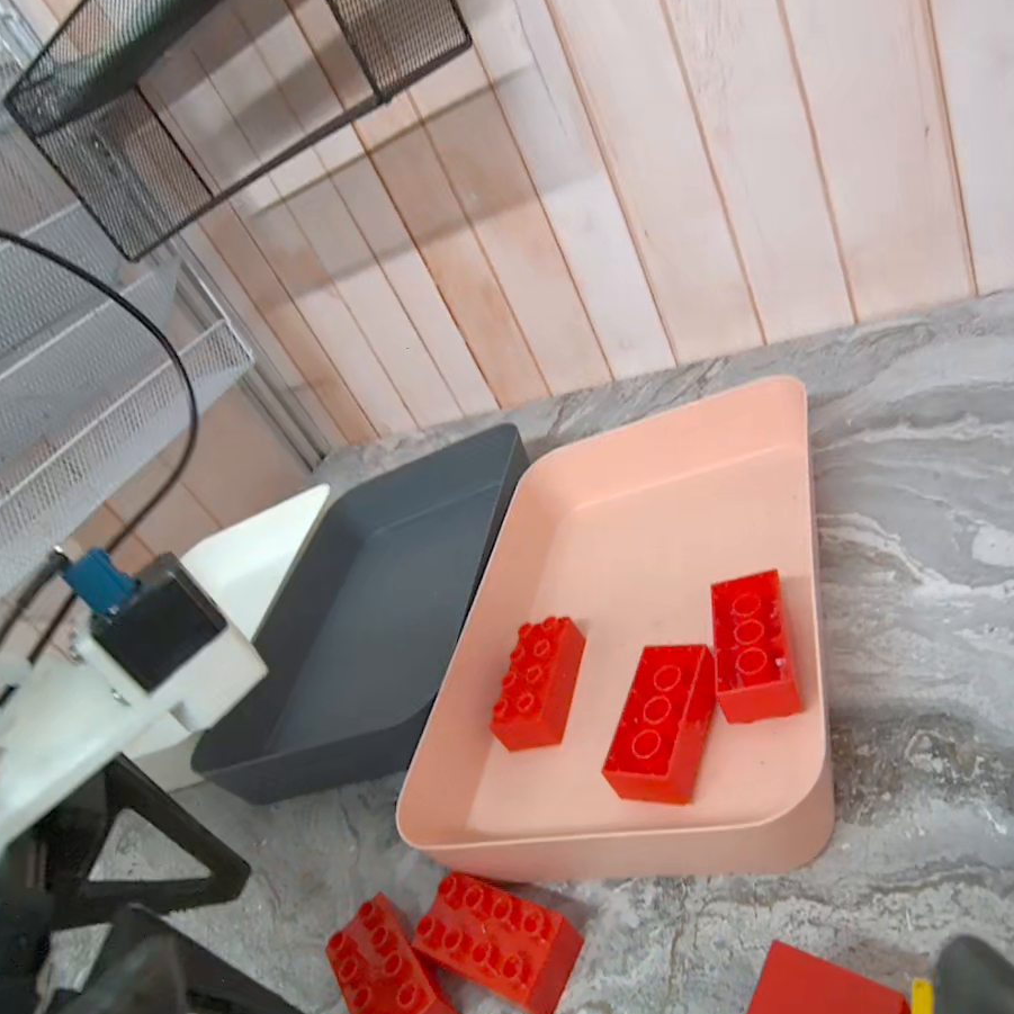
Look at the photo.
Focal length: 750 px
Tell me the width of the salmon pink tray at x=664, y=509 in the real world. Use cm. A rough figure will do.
18 cm.
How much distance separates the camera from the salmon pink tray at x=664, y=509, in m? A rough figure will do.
0.46 m.
